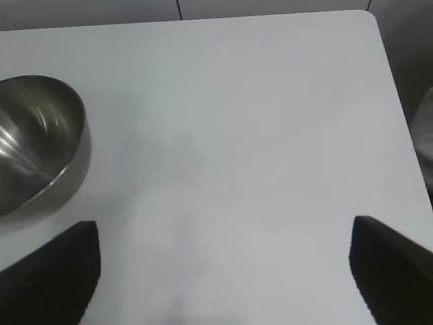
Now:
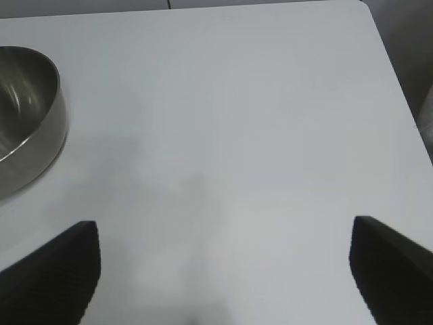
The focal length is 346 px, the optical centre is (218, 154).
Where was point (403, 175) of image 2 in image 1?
[396, 195]
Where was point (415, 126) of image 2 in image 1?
[411, 145]
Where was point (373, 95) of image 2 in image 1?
[373, 112]
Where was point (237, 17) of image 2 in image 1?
[245, 29]
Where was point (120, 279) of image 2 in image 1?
[146, 291]
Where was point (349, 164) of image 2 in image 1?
[347, 184]
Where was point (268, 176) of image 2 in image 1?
[273, 195]
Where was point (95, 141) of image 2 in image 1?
[118, 160]
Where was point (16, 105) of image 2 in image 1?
[43, 125]
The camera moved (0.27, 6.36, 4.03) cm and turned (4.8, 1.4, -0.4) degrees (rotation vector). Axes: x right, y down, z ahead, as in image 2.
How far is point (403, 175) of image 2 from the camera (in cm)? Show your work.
Match in image 1: (396, 195)
Lens distortion: small
Without the rotation = (396, 195) rotated by (-4.8, -1.4, 0.4) degrees = (387, 225)
Parallax in y = 225 − 175 = 50 px
Pixels from centre = 225 − 154 = 71 px
Depth = (focal length × move down − pixels from centre × move ahead) / parallax = (346 × 6.36 − 71 × 4.03) / 50 = (2200.56 − 286.13) / 50 = 1914.43 / 50 = 38.3 cm
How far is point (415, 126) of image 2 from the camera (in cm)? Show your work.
Match in image 1: (411, 145)
Lens distortion: small
Without the rotation = (411, 145) rotated by (-4.8, -1.4, 0.4) degrees = (400, 175)
Parallax in y = 175 − 126 = 49 px
Pixels from centre = 175 − 154 = 21 px
Depth = (focal length × move down − pixels from centre × move ahead) / parallax = (346 × 6.36 − 21 × 4.03) / 49 = (2200.56 − 84.63) / 49 = 2115.93 / 49 = 43.2 cm
